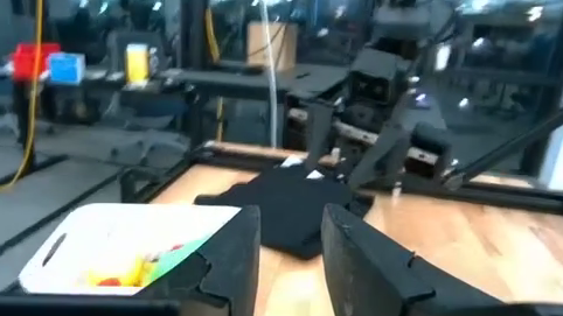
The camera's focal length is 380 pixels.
1. Does pixel [292, 82] or pixel [158, 142] sit farther from the camera?
pixel [158, 142]
2. Distance of the black cloth near [277, 204] relative to pixel [494, 240]? In metres, please. Just the number.
0.34
3. What's the depth to the black cloth near [277, 204]? In metres, please. Just the number.
0.61
4. Tell me: pixel [111, 154] or pixel [494, 240], which is nearer the camera?
pixel [494, 240]
5. Which one is more in the foreground, pixel [313, 287] or pixel [161, 75]?
pixel [313, 287]
6. depth from camera for pixel [493, 78]
In metres, please. Just the number.
3.48
